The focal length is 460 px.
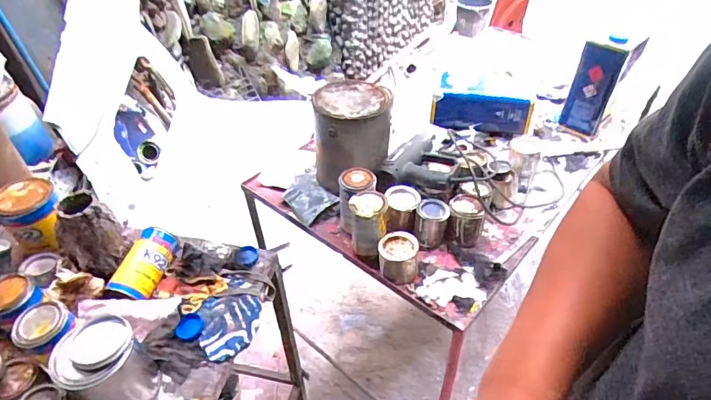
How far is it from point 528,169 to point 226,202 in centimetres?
95.8

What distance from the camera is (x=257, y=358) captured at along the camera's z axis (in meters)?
1.525

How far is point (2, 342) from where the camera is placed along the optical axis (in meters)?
0.697

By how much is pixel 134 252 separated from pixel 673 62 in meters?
1.332

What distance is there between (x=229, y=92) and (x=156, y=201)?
4.179ft

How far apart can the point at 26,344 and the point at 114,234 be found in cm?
23.1

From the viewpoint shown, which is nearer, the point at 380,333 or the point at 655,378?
the point at 655,378

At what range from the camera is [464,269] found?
881 mm

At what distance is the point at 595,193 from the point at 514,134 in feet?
2.607

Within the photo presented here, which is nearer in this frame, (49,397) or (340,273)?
(49,397)

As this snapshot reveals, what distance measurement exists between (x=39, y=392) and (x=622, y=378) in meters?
0.713

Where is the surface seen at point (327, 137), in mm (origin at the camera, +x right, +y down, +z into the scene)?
(-59, -130, 952)

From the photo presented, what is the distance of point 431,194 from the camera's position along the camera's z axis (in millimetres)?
933

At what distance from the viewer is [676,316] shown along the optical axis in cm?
24.1

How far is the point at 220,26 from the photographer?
8.496 feet

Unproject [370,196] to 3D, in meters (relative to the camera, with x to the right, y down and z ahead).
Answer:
(0.029, -0.007, 0.854)

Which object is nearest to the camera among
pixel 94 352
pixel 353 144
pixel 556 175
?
pixel 94 352

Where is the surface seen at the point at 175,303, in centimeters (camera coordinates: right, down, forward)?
(-30.6, 17.6, 77.8)

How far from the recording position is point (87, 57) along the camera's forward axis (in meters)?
1.509

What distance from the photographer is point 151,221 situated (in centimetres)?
148.7

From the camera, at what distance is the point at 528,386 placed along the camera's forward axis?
30.8 cm

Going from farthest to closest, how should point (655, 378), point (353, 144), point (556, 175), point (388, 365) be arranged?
point (388, 365), point (556, 175), point (353, 144), point (655, 378)

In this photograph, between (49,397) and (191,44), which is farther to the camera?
(191,44)
